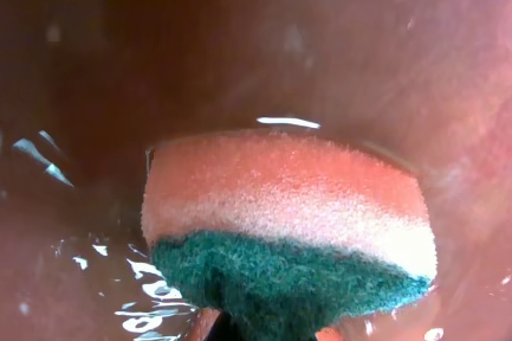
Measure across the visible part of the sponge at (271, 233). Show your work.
Real span ~ 4.8 cm
Endpoints: (182, 293), (380, 161)
Span in the image = sqrt((380 - 182)**2 + (293 - 161)**2) = 238 px
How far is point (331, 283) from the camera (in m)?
0.069
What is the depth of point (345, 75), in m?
0.071
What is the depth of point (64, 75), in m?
0.066
